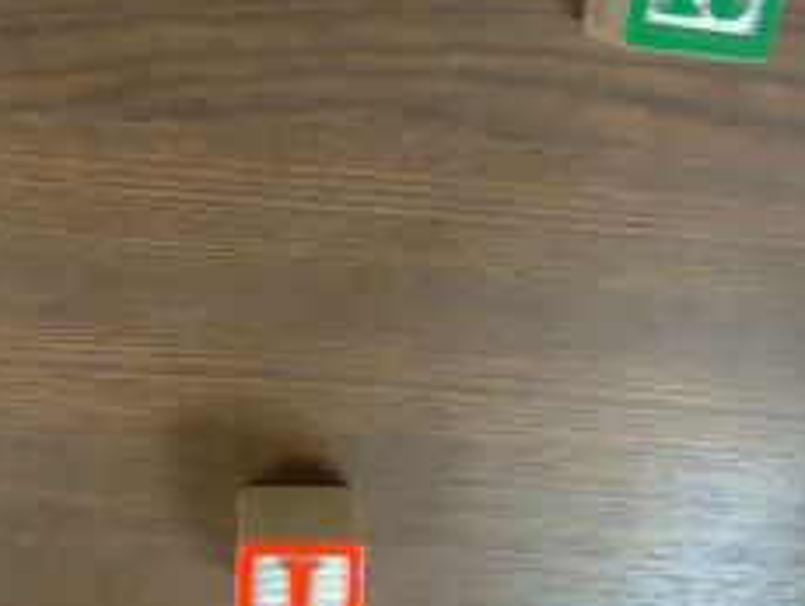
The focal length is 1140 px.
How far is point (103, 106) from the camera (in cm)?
26.0
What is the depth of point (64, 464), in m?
0.292
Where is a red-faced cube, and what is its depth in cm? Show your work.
Position in the image: (299, 520)
Endpoints: (239, 570), (362, 570)
Span in the image = 362 - 239 = 123 px
True span ~ 2.9 cm
Depth = focal length * true span / span in the image = 1140 * 2.9 / 123 = 26.9 cm
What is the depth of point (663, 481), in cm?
29.6
